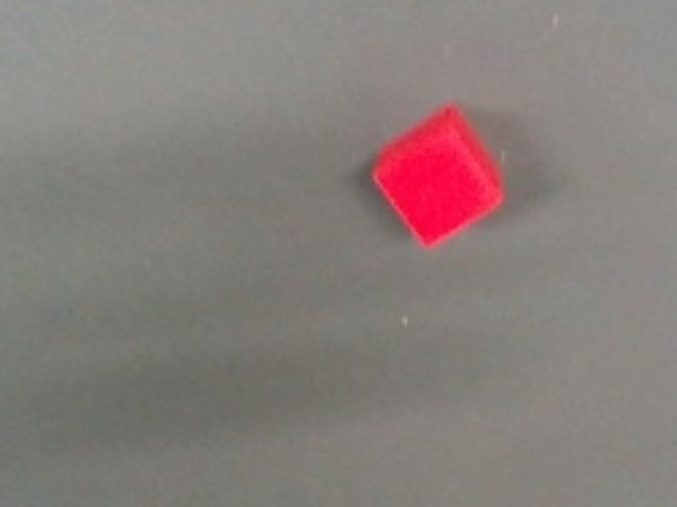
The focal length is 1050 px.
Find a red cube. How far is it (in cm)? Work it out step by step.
Pixel: (438, 173)
Endpoints: (408, 130), (469, 222)
Size in the image = sqrt((469 - 408)^2 + (222 - 130)^2) = 110 px
Actual size ≈ 4.4 cm
Distance = focal length * actual size / size in the image = 1050 * 4.4 / 110 = 42.0 cm
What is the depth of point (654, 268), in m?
0.44
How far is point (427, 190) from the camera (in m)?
0.39
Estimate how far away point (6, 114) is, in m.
0.42
